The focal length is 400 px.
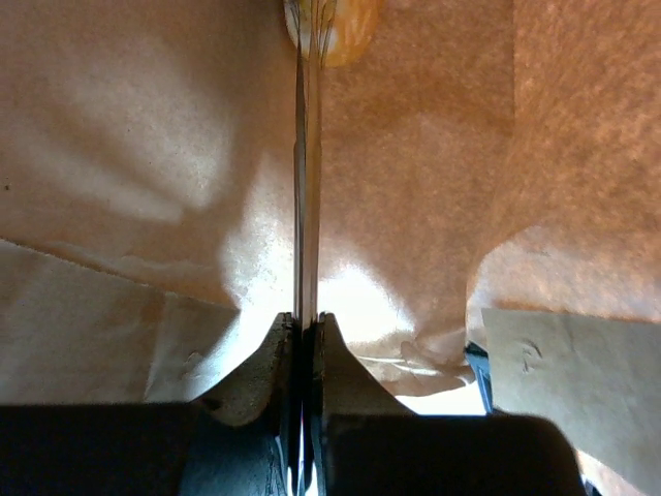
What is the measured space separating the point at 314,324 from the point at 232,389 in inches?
1.94

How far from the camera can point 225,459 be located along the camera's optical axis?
4.3 centimetres

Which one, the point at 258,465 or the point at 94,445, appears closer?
the point at 94,445

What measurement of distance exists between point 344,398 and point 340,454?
46 millimetres

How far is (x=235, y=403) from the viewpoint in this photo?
0.237 ft

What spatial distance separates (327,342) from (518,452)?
0.267ft

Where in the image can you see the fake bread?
(345, 19)

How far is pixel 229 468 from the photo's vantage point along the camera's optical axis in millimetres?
45

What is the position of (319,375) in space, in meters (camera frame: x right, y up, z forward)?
(-0.004, -0.027, 0.089)

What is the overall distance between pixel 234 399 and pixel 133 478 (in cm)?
4.7

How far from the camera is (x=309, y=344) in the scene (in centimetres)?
11.2

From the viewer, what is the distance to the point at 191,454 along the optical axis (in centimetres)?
3.3

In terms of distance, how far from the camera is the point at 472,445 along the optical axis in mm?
31

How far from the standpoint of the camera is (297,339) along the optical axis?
0.114m

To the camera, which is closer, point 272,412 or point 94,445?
point 94,445

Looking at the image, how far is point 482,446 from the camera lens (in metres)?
0.031

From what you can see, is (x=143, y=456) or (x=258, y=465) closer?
(x=143, y=456)

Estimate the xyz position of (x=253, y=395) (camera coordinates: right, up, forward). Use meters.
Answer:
(-0.016, -0.028, 0.077)
